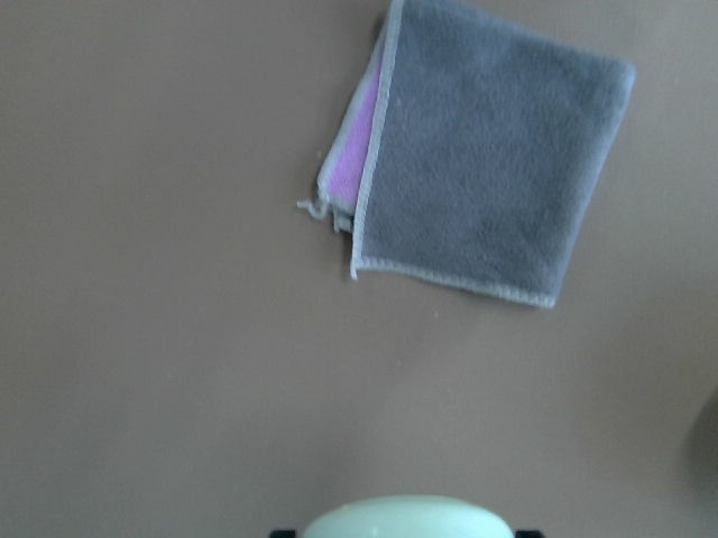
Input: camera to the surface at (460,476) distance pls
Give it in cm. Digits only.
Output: 27.7
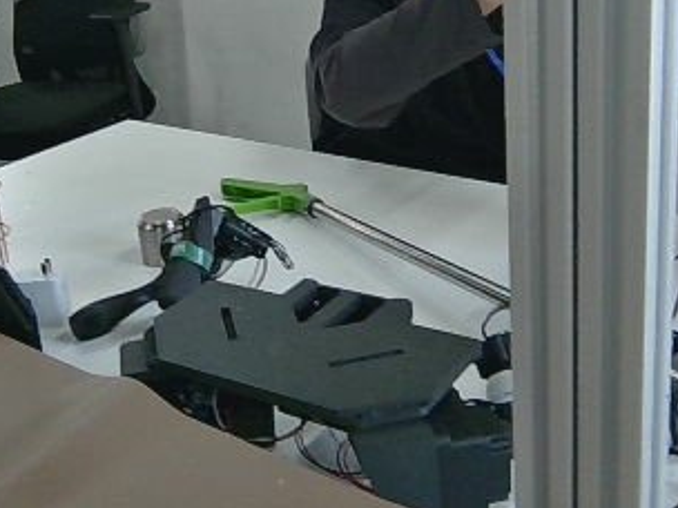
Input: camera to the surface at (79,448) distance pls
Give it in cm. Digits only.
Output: 68.6
